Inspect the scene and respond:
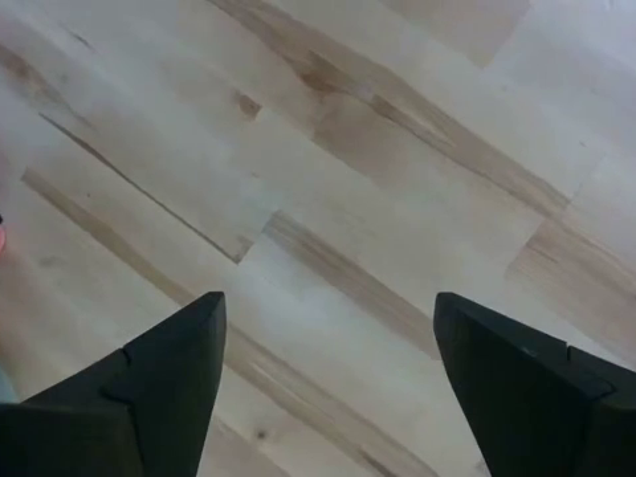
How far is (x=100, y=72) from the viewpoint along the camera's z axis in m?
0.27

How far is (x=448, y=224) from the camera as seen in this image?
0.833 feet

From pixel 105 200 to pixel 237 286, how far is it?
0.341ft

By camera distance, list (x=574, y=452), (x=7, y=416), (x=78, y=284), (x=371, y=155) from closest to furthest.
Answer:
(x=7, y=416), (x=574, y=452), (x=371, y=155), (x=78, y=284)

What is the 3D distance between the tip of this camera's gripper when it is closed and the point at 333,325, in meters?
0.16

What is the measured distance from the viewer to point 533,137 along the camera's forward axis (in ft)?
0.81

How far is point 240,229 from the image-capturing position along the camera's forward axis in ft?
0.87

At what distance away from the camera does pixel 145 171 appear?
0.889 feet

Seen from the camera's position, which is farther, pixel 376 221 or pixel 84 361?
pixel 84 361

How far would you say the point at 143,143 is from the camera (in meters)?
0.27

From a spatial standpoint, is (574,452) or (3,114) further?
(3,114)

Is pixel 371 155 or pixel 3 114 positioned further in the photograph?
pixel 3 114

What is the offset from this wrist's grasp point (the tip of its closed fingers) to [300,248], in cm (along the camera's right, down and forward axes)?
(-1.8, -1.2, 15.3)

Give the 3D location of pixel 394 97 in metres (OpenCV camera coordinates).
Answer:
(0.045, -0.083, 0.254)

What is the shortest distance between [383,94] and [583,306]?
0.17m

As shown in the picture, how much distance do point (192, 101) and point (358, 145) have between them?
0.11 metres

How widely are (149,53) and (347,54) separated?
0.412 ft

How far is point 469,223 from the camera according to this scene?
253 millimetres

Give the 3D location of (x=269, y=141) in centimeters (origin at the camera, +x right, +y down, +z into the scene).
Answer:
(-3.0, -5.9, 26.2)

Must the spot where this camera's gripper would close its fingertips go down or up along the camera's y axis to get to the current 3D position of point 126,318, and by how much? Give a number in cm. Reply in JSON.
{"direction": "down", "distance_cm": 3.4}

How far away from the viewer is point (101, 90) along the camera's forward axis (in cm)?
27.2

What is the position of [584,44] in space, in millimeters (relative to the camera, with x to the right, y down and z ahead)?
(149, -109, 244)

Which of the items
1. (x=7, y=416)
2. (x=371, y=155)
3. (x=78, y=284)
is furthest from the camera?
(x=78, y=284)

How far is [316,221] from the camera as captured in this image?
26.1cm

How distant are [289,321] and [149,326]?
92 millimetres

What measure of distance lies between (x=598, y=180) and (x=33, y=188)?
1.144 feet

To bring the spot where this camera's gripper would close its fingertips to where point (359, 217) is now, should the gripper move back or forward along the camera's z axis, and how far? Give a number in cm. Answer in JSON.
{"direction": "forward", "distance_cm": 14.9}
